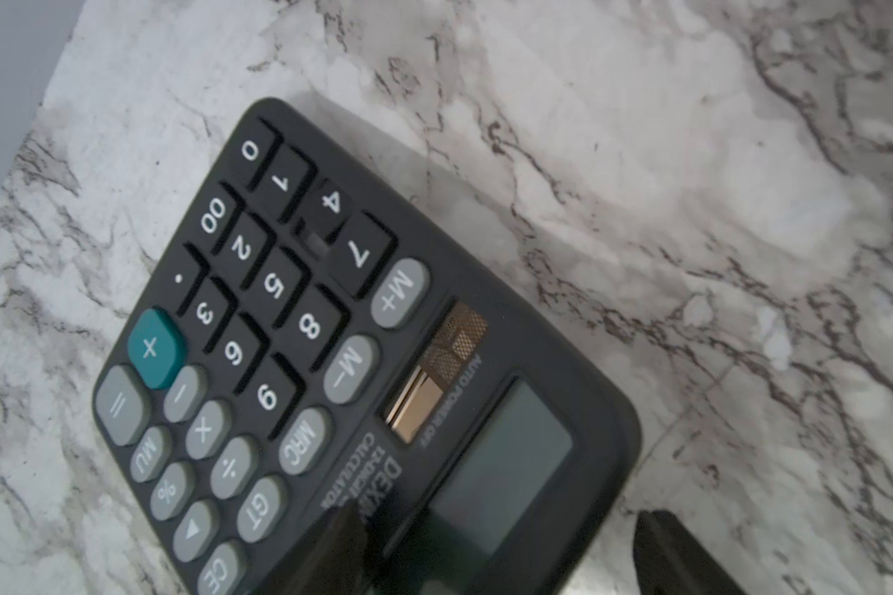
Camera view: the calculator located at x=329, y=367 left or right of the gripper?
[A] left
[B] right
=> A
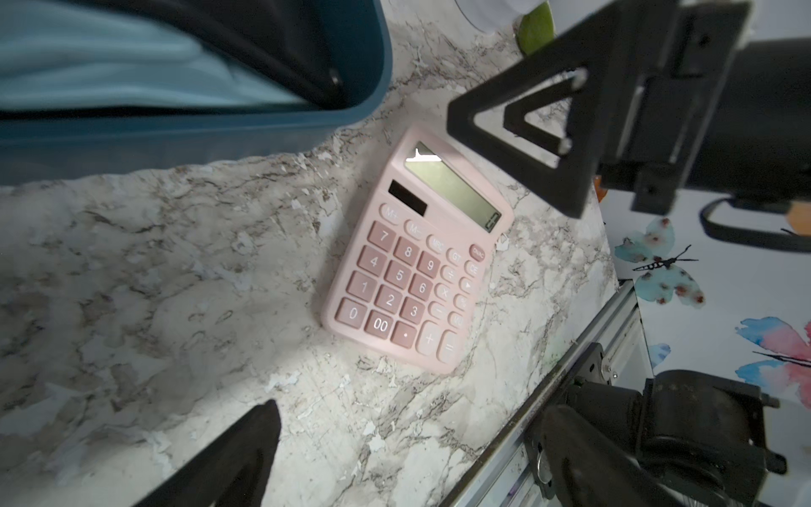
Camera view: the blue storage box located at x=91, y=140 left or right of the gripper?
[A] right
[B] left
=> B
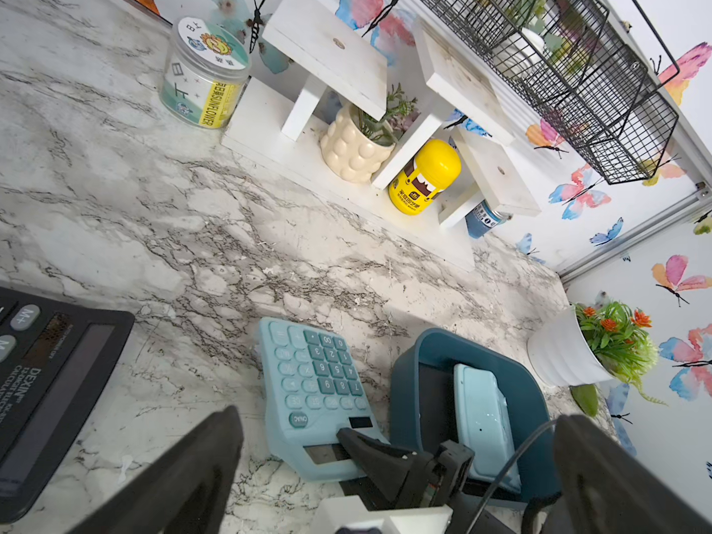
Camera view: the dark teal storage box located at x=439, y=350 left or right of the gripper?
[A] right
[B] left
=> A
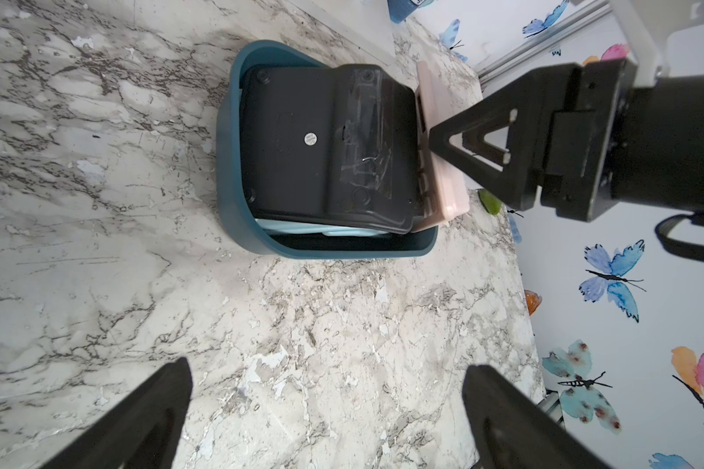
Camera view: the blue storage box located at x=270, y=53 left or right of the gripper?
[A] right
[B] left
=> B
